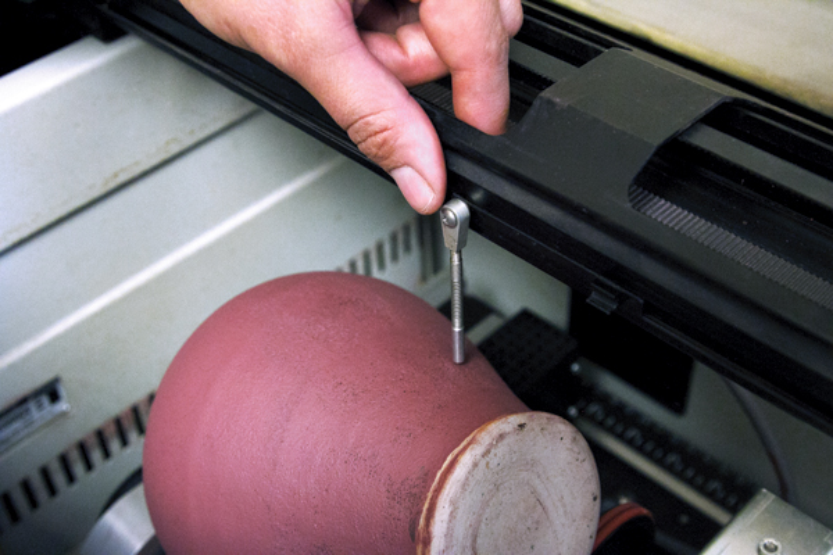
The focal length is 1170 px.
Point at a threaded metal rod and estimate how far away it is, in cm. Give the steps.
Location: (456, 244)
Edges: (454, 199), (458, 362)
Size in the image = sqrt((458 - 454)^2 + (362 - 199)^2) = 163 px
Actual size ≈ 5.8 cm
Distance = focal length * actual size / size in the image = 1170 * 5.8 / 163 = 41.6 cm
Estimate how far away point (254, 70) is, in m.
0.475
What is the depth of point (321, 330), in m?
0.451
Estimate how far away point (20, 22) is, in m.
0.559
